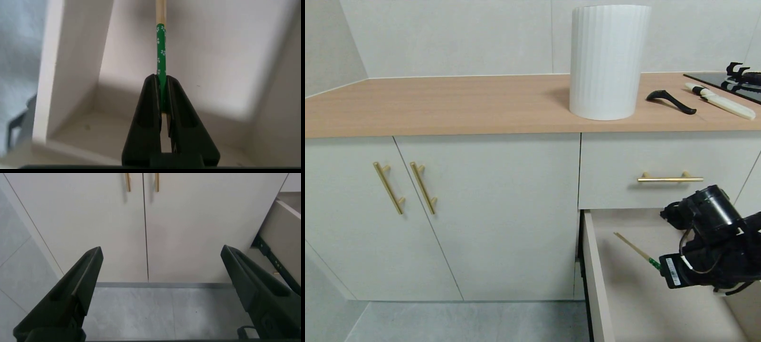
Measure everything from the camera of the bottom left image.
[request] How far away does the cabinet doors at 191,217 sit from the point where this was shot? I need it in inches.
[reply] 21.1 inches
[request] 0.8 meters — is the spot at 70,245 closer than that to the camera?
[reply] Yes
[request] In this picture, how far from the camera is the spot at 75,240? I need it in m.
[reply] 0.605 meters
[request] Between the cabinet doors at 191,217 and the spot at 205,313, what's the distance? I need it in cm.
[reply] 46.9 centimeters
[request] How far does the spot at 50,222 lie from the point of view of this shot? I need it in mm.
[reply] 553 millimeters
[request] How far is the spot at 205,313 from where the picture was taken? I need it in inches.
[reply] 29.6 inches
